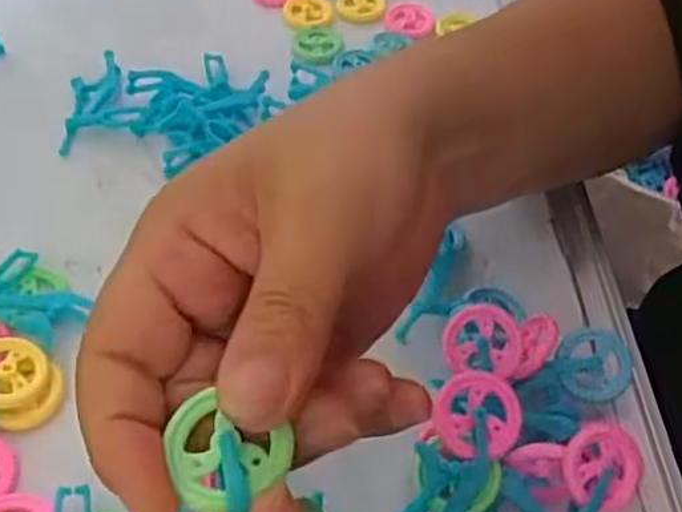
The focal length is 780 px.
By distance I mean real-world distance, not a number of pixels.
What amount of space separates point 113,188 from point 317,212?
0.716 ft

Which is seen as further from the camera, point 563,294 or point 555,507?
point 563,294

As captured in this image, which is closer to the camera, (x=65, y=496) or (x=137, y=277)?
(x=137, y=277)

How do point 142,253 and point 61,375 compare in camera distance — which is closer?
point 142,253

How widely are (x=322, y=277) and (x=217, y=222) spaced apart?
3.4 centimetres

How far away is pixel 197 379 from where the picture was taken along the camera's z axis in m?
0.20

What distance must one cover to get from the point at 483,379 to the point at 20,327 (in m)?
0.18

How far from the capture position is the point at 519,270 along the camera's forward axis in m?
0.36

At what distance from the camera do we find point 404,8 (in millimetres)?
469

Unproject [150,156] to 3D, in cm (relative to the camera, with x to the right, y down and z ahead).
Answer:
(-9.3, -4.9, 38.6)

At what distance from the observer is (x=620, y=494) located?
0.28 meters

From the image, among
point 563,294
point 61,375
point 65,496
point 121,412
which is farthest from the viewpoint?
point 563,294

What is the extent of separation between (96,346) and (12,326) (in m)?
0.15

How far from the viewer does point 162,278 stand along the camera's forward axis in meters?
0.20

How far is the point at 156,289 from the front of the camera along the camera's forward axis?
0.641 ft

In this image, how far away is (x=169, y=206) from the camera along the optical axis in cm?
20.3

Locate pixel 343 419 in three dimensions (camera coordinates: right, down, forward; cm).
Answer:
(0.1, 3.9, 19.0)

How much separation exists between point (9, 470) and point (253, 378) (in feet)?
0.52

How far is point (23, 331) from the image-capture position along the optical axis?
1.039 ft

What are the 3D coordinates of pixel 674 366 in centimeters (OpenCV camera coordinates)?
(17.9, 5.9, 41.4)

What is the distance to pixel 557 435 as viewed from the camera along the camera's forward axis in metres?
0.30

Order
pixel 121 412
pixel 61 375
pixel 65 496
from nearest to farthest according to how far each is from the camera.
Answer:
pixel 121 412, pixel 65 496, pixel 61 375

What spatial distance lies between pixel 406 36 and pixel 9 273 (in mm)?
251
